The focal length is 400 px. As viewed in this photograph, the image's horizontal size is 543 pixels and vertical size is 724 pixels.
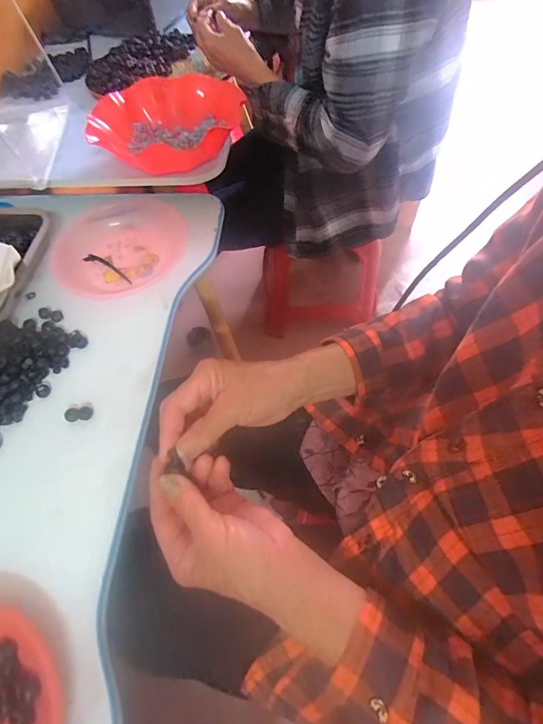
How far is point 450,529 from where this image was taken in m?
0.314

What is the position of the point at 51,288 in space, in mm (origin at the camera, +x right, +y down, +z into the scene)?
(-314, -107, 552)

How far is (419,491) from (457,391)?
0.301ft

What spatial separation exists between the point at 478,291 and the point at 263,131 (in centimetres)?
52.4

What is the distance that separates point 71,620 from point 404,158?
804mm

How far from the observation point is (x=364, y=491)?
15.39 inches

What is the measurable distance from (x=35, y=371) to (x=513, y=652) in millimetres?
529

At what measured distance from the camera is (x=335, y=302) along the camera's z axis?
1137 millimetres

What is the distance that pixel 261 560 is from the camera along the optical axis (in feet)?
1.001

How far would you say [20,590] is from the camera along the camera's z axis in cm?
39.0

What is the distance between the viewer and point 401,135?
2.153 feet

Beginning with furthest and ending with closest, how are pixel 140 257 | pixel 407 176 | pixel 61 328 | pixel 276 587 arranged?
1. pixel 407 176
2. pixel 140 257
3. pixel 61 328
4. pixel 276 587

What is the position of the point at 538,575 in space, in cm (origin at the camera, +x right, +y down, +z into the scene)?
(14.5, 11.4, 23.4)

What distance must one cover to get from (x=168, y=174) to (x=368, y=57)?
1.041 feet

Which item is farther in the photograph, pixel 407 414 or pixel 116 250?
pixel 116 250

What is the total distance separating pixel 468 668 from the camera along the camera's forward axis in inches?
11.64

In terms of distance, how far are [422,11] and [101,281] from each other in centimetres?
56.1

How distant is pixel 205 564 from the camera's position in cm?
29.9

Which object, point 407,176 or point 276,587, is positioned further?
point 407,176

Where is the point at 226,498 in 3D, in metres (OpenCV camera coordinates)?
(-0.040, 0.115, 0.355)

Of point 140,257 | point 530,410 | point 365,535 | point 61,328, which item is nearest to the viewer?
point 530,410

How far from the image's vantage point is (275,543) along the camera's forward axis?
1.048ft

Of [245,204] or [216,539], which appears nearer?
[216,539]
